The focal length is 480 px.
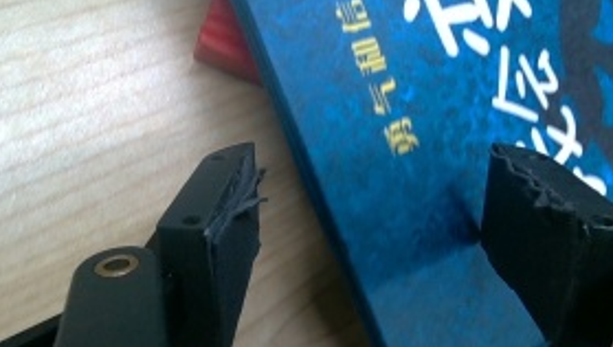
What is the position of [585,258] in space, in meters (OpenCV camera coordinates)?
(0.041, 0.012, 0.068)

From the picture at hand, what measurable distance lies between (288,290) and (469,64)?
0.228 feet

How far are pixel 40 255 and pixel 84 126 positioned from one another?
29 millimetres

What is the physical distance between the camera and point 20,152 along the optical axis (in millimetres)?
101

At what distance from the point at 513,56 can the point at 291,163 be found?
0.06 meters

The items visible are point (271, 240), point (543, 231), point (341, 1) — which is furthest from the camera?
point (271, 240)

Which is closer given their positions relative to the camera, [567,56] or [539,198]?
[539,198]

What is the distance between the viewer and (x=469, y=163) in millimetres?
105

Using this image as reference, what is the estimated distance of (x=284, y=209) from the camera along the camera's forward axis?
0.397ft

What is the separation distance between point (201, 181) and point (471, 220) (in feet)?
0.19

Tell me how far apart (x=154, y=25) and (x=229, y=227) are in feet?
0.21

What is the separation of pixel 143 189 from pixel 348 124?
0.161 ft

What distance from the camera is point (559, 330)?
74 millimetres

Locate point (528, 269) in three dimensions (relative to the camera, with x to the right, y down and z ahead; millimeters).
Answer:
(39, 17, 83)

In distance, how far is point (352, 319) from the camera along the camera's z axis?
0.406 feet

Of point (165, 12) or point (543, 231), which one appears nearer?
point (543, 231)

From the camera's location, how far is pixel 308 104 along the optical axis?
0.09 m

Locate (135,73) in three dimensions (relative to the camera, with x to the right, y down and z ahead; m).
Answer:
(-0.040, -0.023, 0.112)

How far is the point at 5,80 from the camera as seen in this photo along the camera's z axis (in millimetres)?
102

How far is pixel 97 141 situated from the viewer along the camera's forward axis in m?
0.11

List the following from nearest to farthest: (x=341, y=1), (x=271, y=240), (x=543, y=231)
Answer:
(x=543, y=231) → (x=341, y=1) → (x=271, y=240)

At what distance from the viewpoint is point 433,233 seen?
0.10 meters

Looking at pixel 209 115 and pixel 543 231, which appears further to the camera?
pixel 209 115
